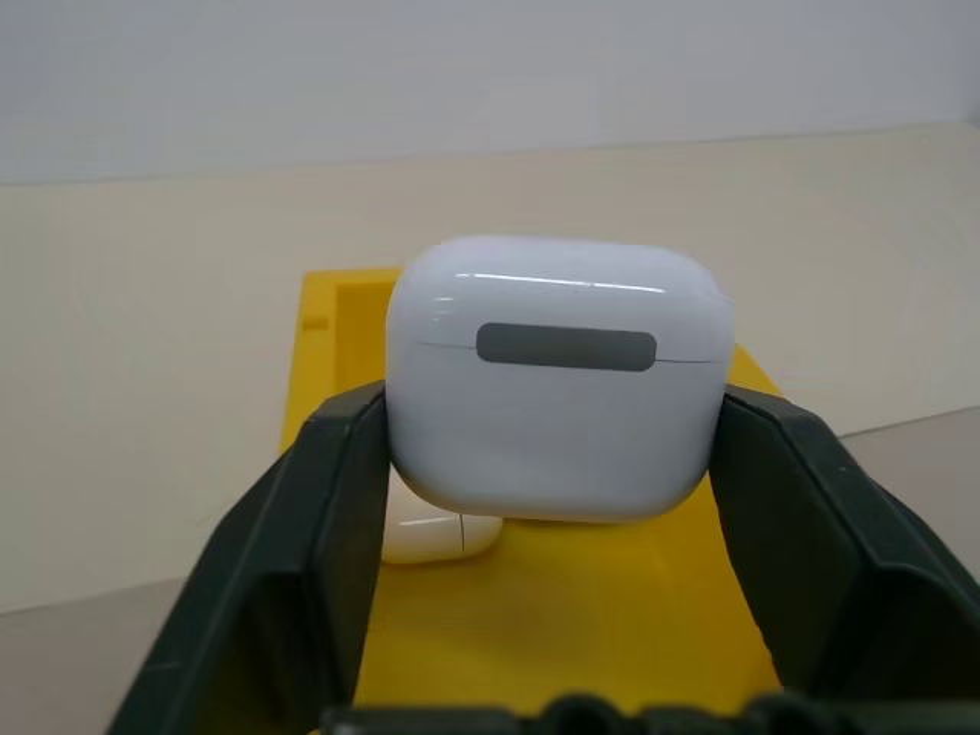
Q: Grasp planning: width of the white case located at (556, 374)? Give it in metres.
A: Width-wise, the white case located at (556, 374) comes in at 0.049 m.
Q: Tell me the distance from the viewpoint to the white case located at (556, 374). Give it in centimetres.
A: Along the camera's viewing axis, the white case located at (556, 374) is 8.6 cm out.
